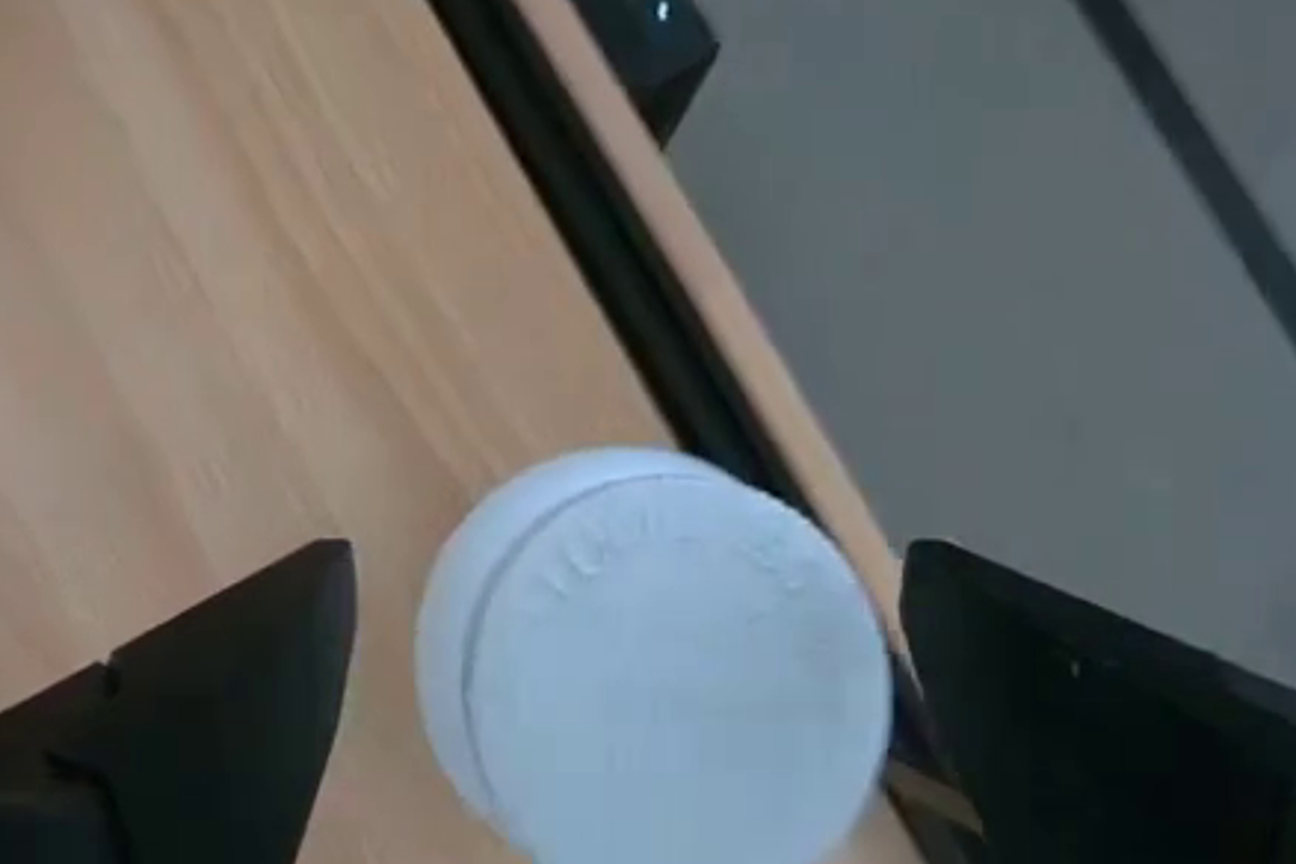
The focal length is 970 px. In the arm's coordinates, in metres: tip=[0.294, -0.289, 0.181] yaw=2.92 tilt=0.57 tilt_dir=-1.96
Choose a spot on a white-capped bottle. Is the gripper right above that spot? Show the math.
White-capped bottle: at (652, 679)
Going straight down, the gripper lands at: (644, 575)
Error right in the image ≈ 0.000 m
Error up in the image ≈ -0.011 m
Image right, in the arm's axes = (cos(yaw), sin(yaw)) = (cos(2.92), sin(2.92)) = (-0.976, 0.220)
Image up, in the arm's axes = (-sin(yaw), cos(yaw)) = (-0.220, -0.976)
Move = error right × image right + error up × image up = 0.000 × (-0.976, 0.220) + (-0.011) × (-0.220, -0.976) = (0.002, 0.011) m
Target = tip + move = (0.294, -0.289) + (0.002, 0.011) = (0.296, -0.278) m
Distance to move = √(0.002² + 0.011²) = 0.011 m
Lined up (within 0.02 m)? 0.011 < 0.02, so yes
